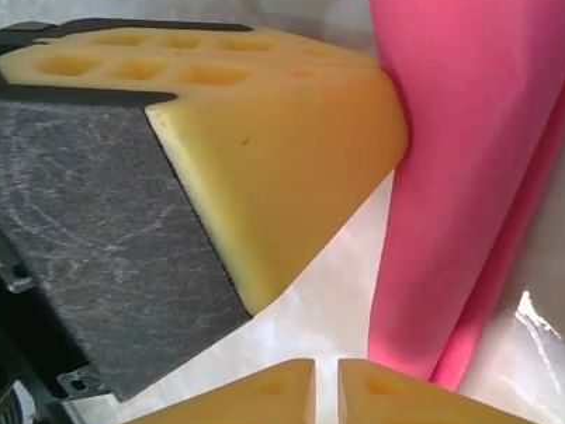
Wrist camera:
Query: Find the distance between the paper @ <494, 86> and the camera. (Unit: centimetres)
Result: Roughly 8 centimetres
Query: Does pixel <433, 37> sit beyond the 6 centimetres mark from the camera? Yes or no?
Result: Yes
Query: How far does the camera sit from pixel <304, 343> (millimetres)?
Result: Roughly 158 millimetres
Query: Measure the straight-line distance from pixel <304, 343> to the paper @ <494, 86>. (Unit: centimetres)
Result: Roughly 10 centimetres
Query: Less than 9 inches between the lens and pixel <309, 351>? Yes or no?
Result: Yes
